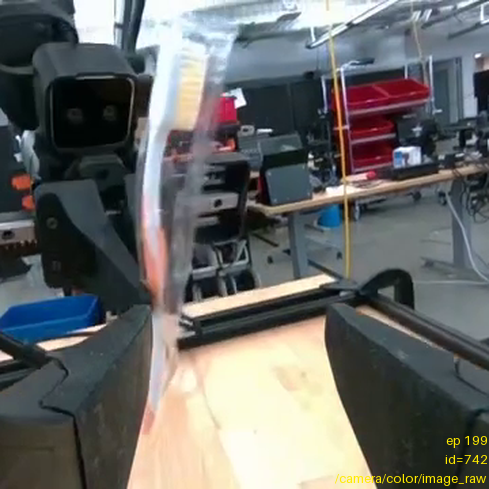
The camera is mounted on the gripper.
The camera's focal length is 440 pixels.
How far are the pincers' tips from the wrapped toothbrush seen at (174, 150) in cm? 6.9cm away.
